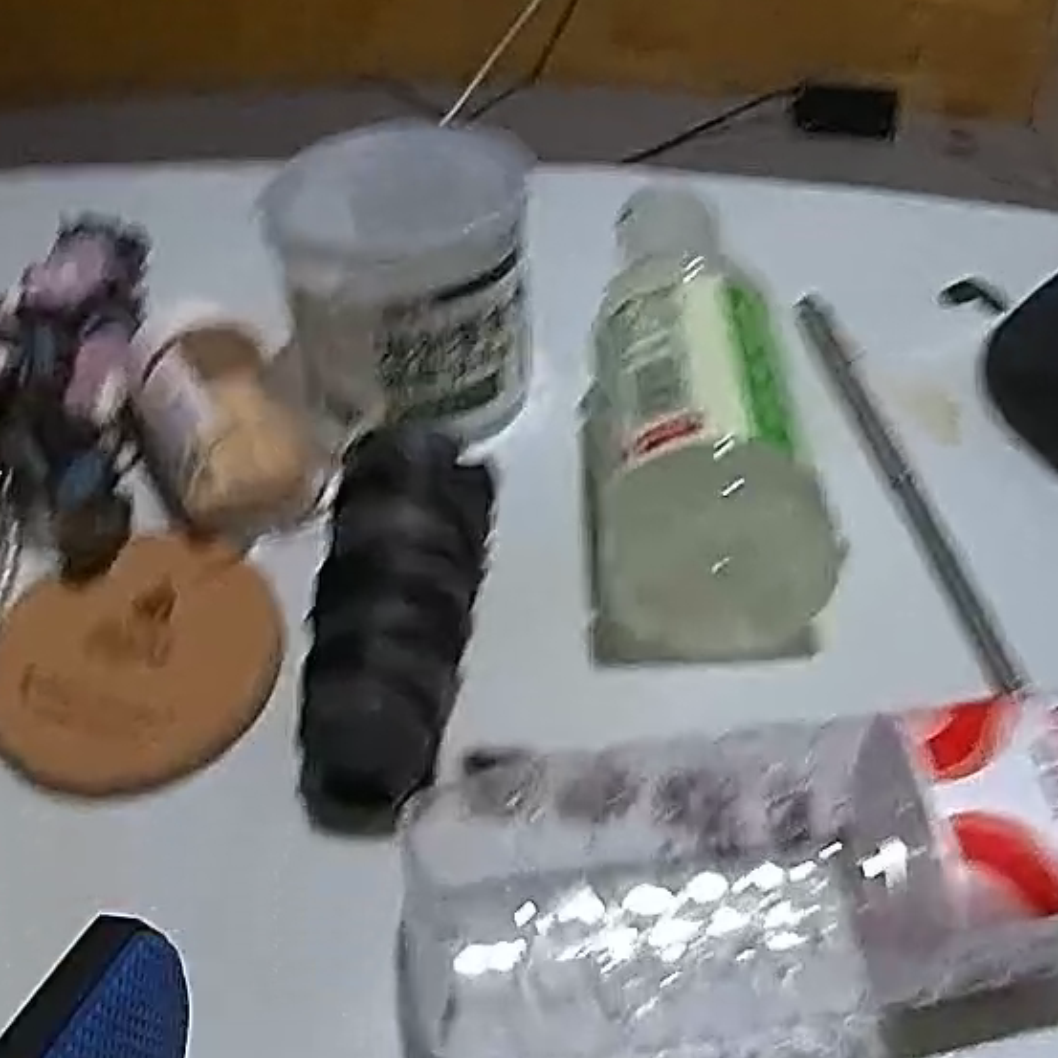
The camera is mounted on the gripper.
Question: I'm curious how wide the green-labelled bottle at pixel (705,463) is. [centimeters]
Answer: Edge to edge, the green-labelled bottle at pixel (705,463) spans 6.3 centimeters.

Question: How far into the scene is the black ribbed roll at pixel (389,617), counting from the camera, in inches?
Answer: The depth of the black ribbed roll at pixel (389,617) is 11.5 inches.

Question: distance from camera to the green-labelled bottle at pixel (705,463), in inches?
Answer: The range from the camera to the green-labelled bottle at pixel (705,463) is 12.0 inches.

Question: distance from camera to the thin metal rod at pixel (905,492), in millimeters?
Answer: The thin metal rod at pixel (905,492) sits 386 millimeters from the camera.

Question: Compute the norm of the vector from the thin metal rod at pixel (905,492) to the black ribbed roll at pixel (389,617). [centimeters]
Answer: The Euclidean distance from the thin metal rod at pixel (905,492) to the black ribbed roll at pixel (389,617) measures 17.9 centimeters.

